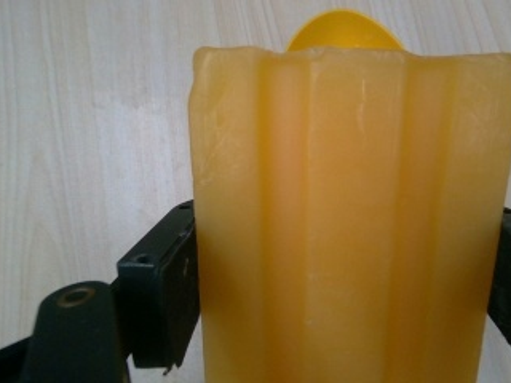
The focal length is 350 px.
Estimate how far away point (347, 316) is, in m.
0.076
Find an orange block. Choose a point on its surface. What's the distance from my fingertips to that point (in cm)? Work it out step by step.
Where the fingertips would meet: at (331, 211), depth ≈ 11.2 cm
Orange block: at (353, 216), depth ≈ 7.2 cm
Ahead = object depth - fingertip depth = 7.2 - 11.2 = -4.0 cm
Right of the fingertips ≈ 0.1 cm
Down from the fingertips ≈ -0.1 cm
Total distance = √(ahead² + right² + down²) = √((-4.0)² + 0.1² + (-0.1)²) = 4.0 cm
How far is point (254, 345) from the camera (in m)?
0.079
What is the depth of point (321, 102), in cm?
6.8
